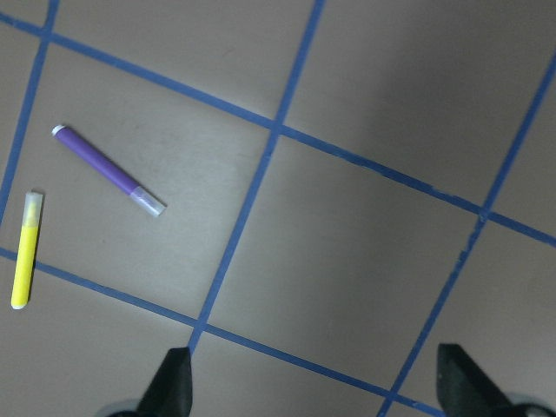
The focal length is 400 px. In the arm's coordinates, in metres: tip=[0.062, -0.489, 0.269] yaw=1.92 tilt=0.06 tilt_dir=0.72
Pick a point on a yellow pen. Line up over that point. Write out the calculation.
Yellow pen: pixel (33, 199)
Spot straight below the gripper: (288, 220)
Offset right in the picture ~ -0.266 m
Offset up in the picture ~ 0.030 m
Picture right, in the arm's axes = (cos(yaw), sin(yaw)) = (cos(1.92), sin(1.92)) = (-0.342, 0.940)
Picture up, in the arm's axes = (-sin(yaw), cos(yaw)) = (-0.940, -0.342)
Move = offset right * picture right + offset up * picture up = -0.266 * (-0.342, 0.940) + 0.030 * (-0.940, -0.342) = (0.063, -0.260) m
Target = tip + move = (0.062, -0.489) + (0.063, -0.260) = (0.125, -0.749) m
Distance to move = sqrt(0.063**2 + (-0.260)**2) = 0.268 m
Lined up before the move (within 0.02 m)? 0.268 >= 0.02, so no
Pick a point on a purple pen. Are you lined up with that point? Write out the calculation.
Purple pen: pixel (62, 134)
Spot straight below the gripper: (288, 220)
Offset right in the picture ~ -0.225 m
Offset up in the picture ~ 0.095 m
Picture right, in the arm's axes = (cos(yaw), sin(yaw)) = (cos(1.92), sin(1.92)) = (-0.342, 0.940)
Picture up, in the arm's axes = (-sin(yaw), cos(yaw)) = (-0.940, -0.342)
Move = offset right * picture right + offset up * picture up = -0.225 * (-0.342, 0.940) + 0.095 * (-0.940, -0.342) = (-0.012, -0.244) m
Target = tip + move = (0.062, -0.489) + (-0.012, -0.244) = (0.050, -0.733) m
Distance to move = sqrt((-0.012)**2 + (-0.244)**2) = 0.244 m
Lined up (within 0.02 m)? 0.244 >= 0.02, so no
